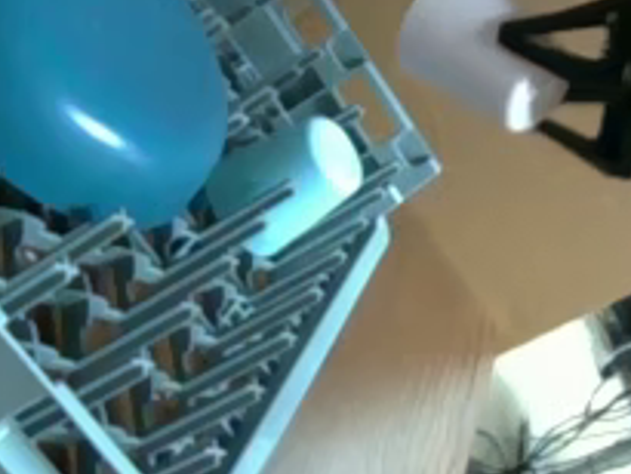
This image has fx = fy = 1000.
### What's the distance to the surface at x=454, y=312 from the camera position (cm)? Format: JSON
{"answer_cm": 98.8}

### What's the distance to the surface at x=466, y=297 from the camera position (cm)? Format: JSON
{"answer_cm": 102.5}

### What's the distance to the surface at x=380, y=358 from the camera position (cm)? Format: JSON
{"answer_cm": 82.5}

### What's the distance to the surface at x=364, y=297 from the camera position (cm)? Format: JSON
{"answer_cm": 85.3}

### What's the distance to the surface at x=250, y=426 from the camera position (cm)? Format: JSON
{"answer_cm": 60.2}

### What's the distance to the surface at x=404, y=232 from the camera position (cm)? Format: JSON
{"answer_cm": 97.7}

